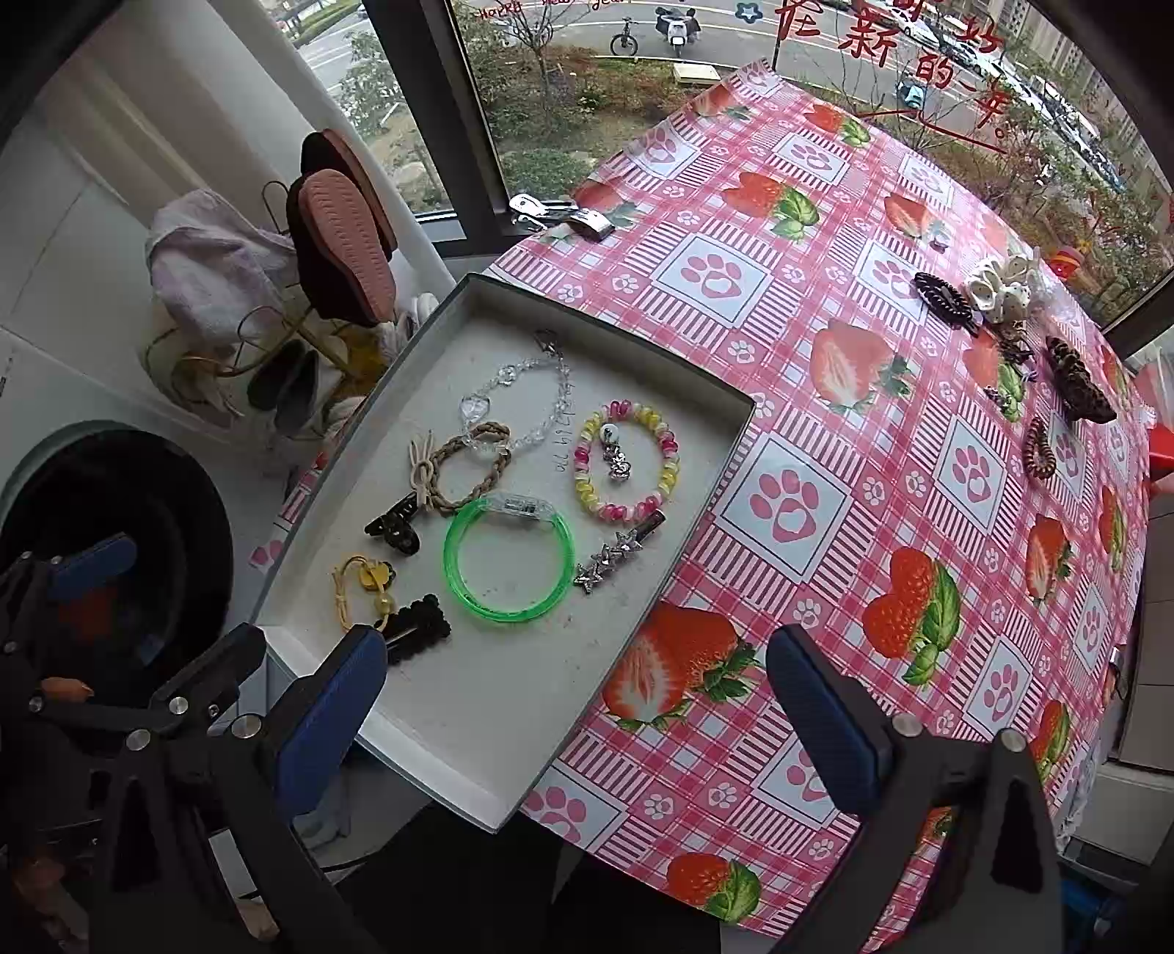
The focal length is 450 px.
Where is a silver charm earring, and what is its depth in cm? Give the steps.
Position in the image: (609, 435)
Opposite edges: (605, 424), (623, 481)
Span in the image = sqrt((623 - 605)^2 + (481 - 424)^2) = 60 px
True span: about 3.7 cm
Distance from the camera = focal length * true span / span in the image = 450 * 3.7 / 60 = 27.8 cm
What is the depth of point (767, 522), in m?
0.262
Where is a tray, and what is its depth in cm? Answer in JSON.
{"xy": [475, 717], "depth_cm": 25.1}
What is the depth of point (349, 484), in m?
0.287
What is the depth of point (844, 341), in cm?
28.1
